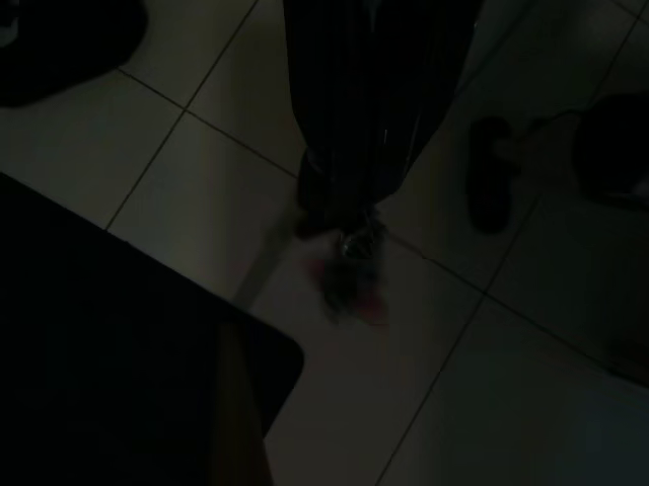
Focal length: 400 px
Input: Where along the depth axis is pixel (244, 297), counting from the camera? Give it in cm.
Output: 66.6cm
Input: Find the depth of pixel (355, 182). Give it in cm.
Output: 8.5cm
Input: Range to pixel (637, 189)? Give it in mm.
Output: 364mm
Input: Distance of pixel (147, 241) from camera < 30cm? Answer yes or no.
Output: no
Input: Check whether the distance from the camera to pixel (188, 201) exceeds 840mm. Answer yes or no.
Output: no
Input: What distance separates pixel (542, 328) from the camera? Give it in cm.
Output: 70.2cm
